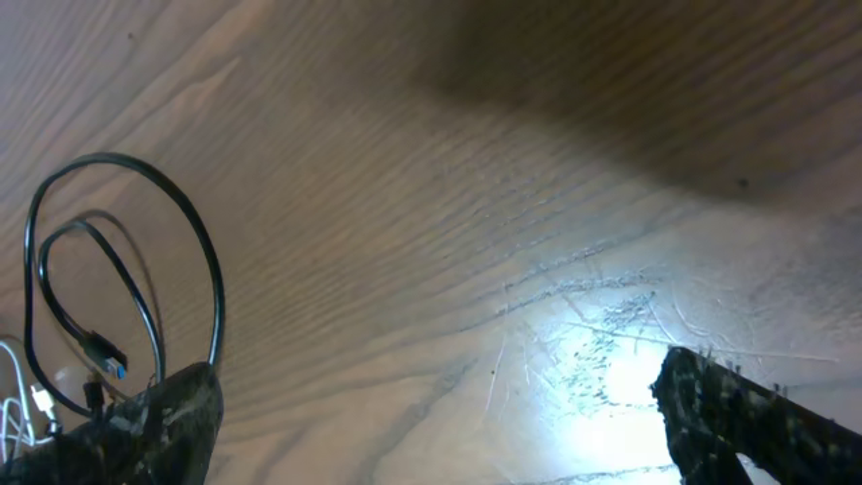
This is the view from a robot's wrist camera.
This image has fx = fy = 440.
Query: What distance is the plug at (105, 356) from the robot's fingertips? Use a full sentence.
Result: The Euclidean distance from the gripper fingertips to the plug at (105, 356) is 32 centimeters.
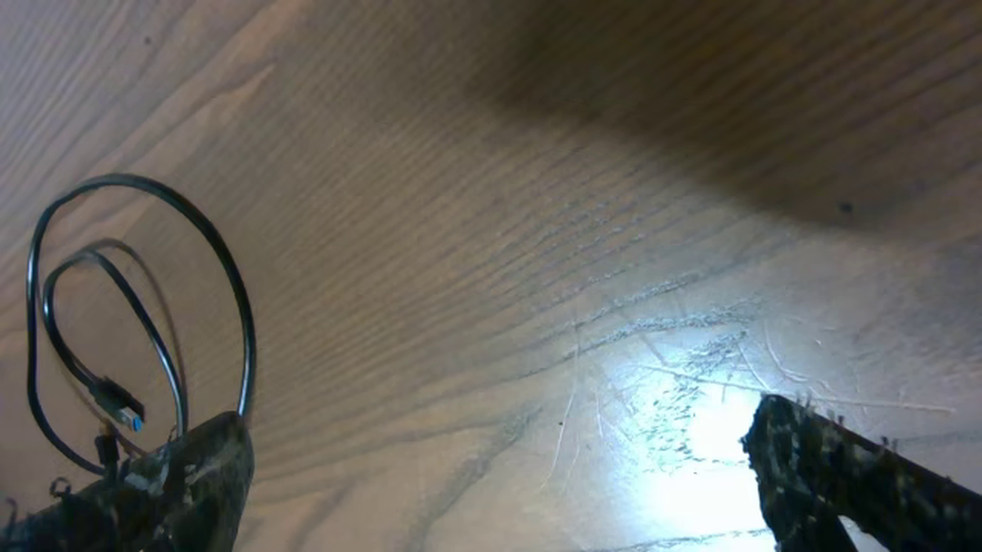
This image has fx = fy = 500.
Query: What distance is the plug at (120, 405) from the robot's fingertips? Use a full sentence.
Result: The Euclidean distance from the gripper fingertips to the plug at (120, 405) is 32 centimeters.
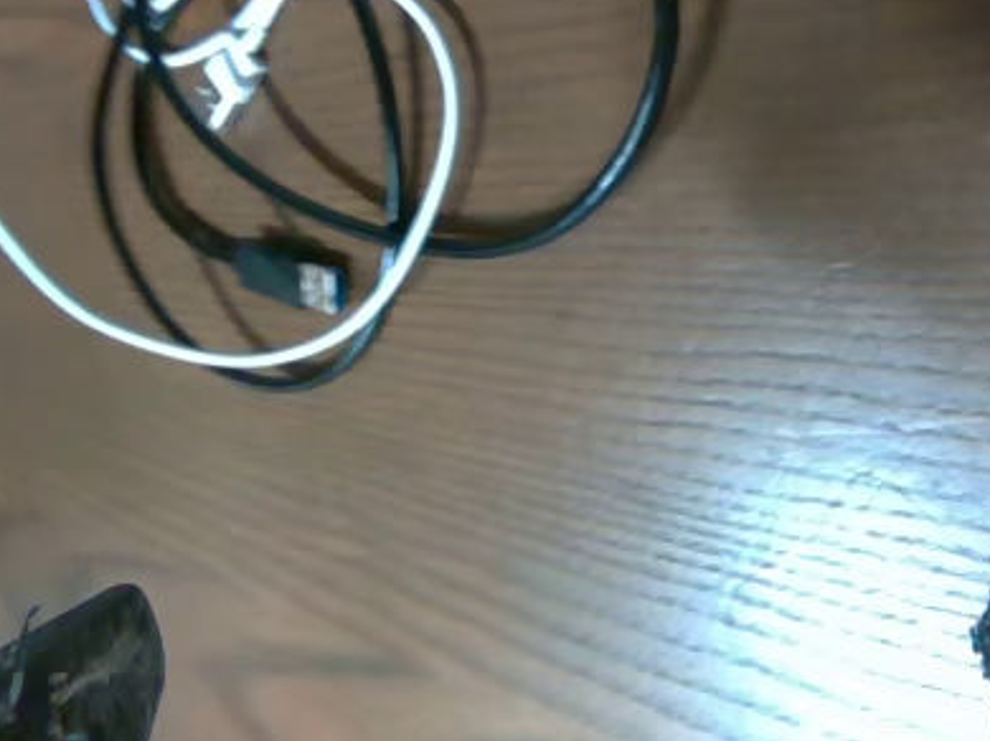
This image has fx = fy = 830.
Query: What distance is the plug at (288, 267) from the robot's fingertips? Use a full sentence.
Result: The Euclidean distance from the gripper fingertips to the plug at (288, 267) is 16 centimeters.
